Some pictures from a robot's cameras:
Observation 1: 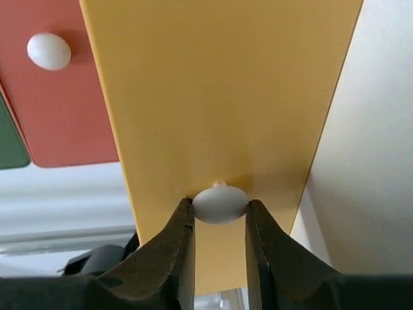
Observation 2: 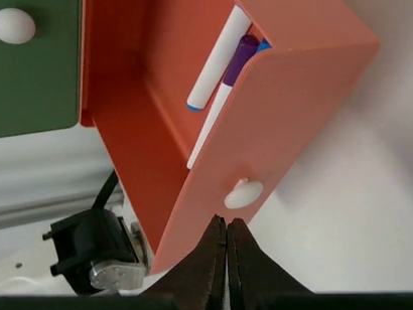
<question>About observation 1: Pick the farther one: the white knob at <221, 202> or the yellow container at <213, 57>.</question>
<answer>The white knob</answer>
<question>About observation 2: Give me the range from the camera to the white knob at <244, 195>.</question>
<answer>Approximately 0.20 m</answer>
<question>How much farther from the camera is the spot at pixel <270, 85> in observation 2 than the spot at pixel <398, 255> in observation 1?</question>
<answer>0.05 m</answer>
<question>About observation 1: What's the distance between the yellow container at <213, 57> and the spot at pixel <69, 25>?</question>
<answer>Approximately 0.13 m</answer>
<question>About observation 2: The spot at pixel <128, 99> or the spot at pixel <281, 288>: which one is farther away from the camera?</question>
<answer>The spot at pixel <128, 99></answer>
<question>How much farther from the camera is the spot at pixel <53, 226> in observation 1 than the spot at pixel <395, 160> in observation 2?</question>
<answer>0.60 m</answer>
